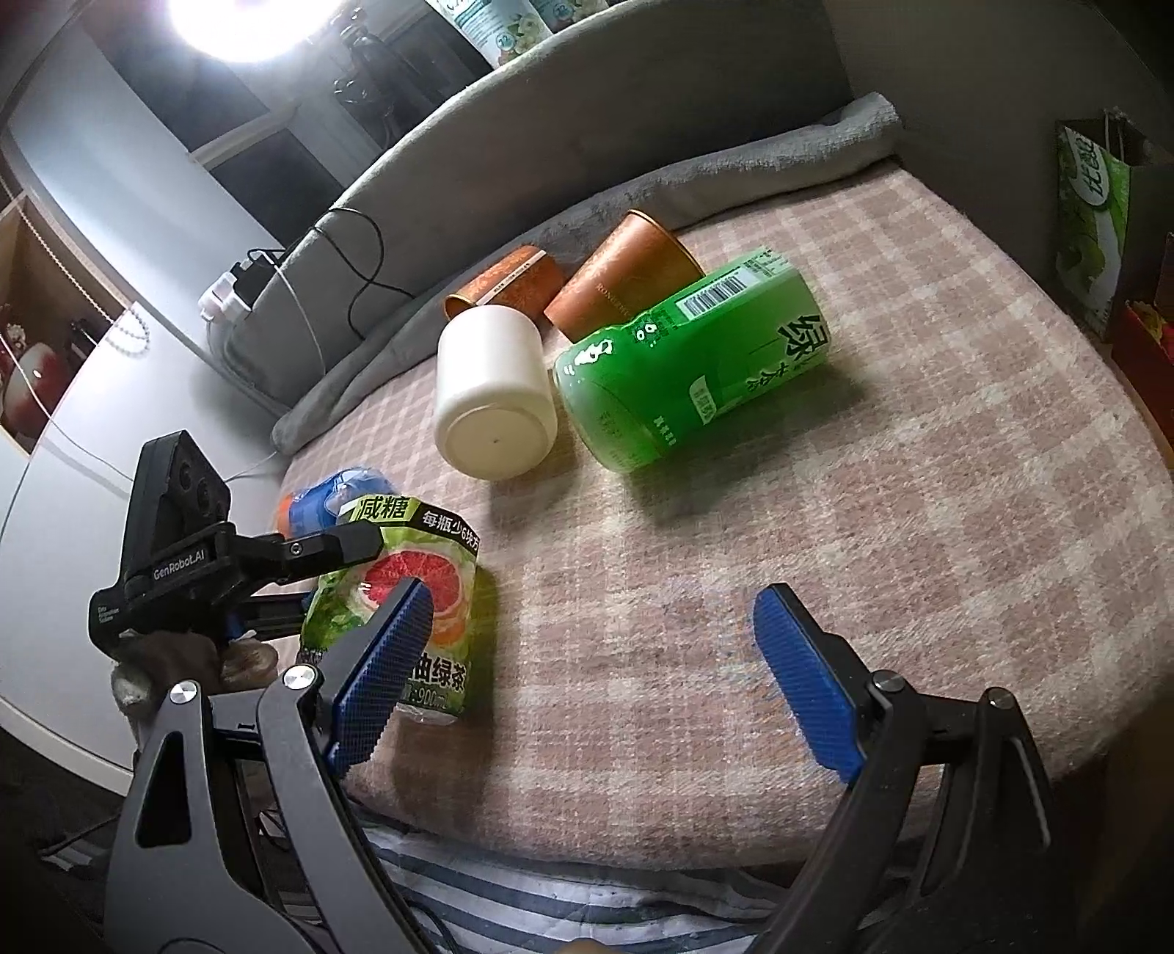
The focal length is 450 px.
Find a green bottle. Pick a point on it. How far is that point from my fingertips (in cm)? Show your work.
Where the fingertips would meet: pixel (593, 588), depth: about 12.9 cm
Green bottle: pixel (646, 382), depth: about 17.5 cm
Ahead = object depth - fingertip depth = 17.5 - 12.9 = 4.6 cm
Right of the fingertips: about 2.1 cm
Down from the fingertips: about -6.8 cm
Straight-line distance = sqrt(ahead^2 + right^2 + down^2) = sqrt(4.6^2 + 2.1^2 + (-6.8)^2) = 8.5 cm
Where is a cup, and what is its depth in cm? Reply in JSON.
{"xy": [642, 263], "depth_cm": 22.8}
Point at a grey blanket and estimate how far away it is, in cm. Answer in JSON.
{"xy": [682, 194], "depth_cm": 29.5}
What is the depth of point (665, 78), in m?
0.256
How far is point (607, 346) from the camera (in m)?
0.183
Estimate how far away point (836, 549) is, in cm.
14.7
